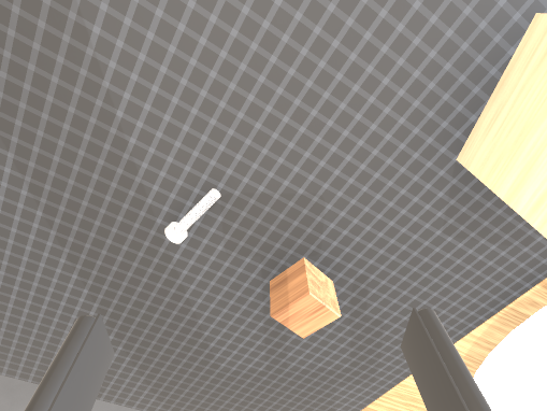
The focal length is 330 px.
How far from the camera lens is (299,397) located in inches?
11.16

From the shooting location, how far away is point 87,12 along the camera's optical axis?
12.8 centimetres

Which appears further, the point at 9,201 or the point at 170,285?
the point at 170,285

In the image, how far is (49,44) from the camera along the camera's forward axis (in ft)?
0.438

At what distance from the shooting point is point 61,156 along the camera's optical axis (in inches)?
6.27

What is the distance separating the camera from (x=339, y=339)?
242mm

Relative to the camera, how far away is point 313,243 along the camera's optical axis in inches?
7.59

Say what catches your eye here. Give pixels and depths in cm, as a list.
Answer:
- bolt (181, 227): 17.4 cm
- block (303, 299): 17.7 cm

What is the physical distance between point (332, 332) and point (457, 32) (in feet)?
0.633

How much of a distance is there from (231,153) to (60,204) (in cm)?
9.5

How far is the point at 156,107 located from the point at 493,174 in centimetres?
14.8

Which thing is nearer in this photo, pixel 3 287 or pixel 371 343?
pixel 3 287

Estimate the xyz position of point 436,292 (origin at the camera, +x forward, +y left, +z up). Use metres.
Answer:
(0.218, -0.106, -0.056)

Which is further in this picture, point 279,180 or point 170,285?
point 170,285

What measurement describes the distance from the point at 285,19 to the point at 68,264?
17.7 centimetres

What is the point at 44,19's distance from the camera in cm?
12.9

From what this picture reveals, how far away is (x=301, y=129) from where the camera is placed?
156 millimetres

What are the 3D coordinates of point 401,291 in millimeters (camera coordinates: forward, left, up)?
(216, -83, -55)
